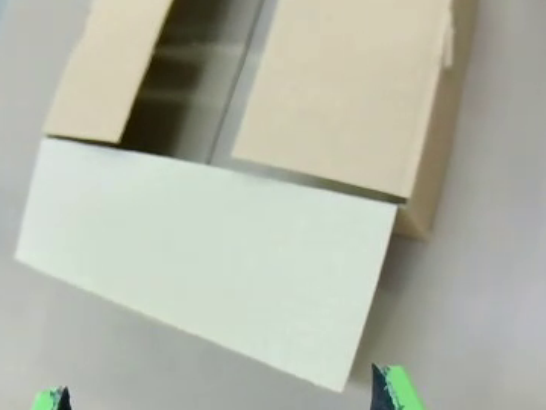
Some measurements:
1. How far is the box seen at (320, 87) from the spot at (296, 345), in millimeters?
about 171mm
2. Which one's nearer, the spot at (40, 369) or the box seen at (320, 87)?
the box seen at (320, 87)
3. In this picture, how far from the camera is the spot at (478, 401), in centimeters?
about 38.1cm
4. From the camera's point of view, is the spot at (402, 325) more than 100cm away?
no
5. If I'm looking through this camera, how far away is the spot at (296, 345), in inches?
about 13.5in
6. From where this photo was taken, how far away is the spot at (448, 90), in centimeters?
about 38.9cm
